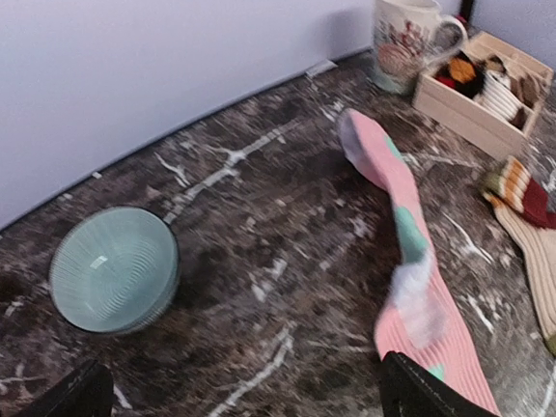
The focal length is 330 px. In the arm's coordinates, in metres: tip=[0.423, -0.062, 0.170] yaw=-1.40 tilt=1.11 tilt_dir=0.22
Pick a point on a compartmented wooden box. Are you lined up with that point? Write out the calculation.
Compartmented wooden box: pixel (454, 110)
Spot straight below the gripper: (267, 411)
Gap right in the picture ≈ 0.262 m
Gap up in the picture ≈ 0.301 m
Picture right, in the arm's axes = (cos(yaw), sin(yaw)) = (cos(-1.40), sin(-1.40)) = (0.170, -0.985)
Picture up, in the arm's axes = (-sin(yaw), cos(yaw)) = (0.985, 0.170)
Move = gap right × picture right + gap up × picture up = 0.262 × (0.170, -0.985) + 0.301 × (0.985, 0.170) = (0.341, -0.207) m
New position = tip + move = (0.423, -0.062) + (0.341, -0.207) = (0.764, -0.269) m
Length of the move = √(0.341² + (-0.207)²) = 0.399 m
Lined up (within 0.02 m)? 0.399 ≥ 0.02, so no
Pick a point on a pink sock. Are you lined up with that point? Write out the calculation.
Pink sock: pixel (419, 323)
Spot straight below the gripper: (267, 411)
Gap right in the picture ≈ 0.125 m
Gap up in the picture ≈ 0.054 m
Picture right, in the arm's axes = (cos(yaw), sin(yaw)) = (cos(-1.40), sin(-1.40)) = (0.170, -0.985)
Picture up, in the arm's axes = (-sin(yaw), cos(yaw)) = (0.985, 0.170)
Move = gap right × picture right + gap up × picture up = 0.125 × (0.170, -0.985) + 0.054 × (0.985, 0.170) = (0.074, -0.114) m
New position = tip + move = (0.423, -0.062) + (0.074, -0.114) = (0.497, -0.176) m
Length of the move = √(0.074² + (-0.114)²) = 0.136 m
Lined up (within 0.02 m)? 0.136 ≥ 0.02, so no
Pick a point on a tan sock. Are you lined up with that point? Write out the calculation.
Tan sock: pixel (520, 231)
Spot straight below the gripper: (267, 411)
Gap right in the picture ≈ 0.279 m
Gap up in the picture ≈ 0.127 m
Picture right, in the arm's axes = (cos(yaw), sin(yaw)) = (cos(-1.40), sin(-1.40)) = (0.170, -0.985)
Picture up, in the arm's axes = (-sin(yaw), cos(yaw)) = (0.985, 0.170)
Move = gap right × picture right + gap up × picture up = 0.279 × (0.170, -0.985) + 0.127 × (0.985, 0.170) = (0.173, -0.253) m
New position = tip + move = (0.423, -0.062) + (0.173, -0.253) = (0.596, -0.315) m
Length of the move = √(0.173² + (-0.253)²) = 0.306 m
Lined up (within 0.02 m)? 0.306 ≥ 0.02, so no
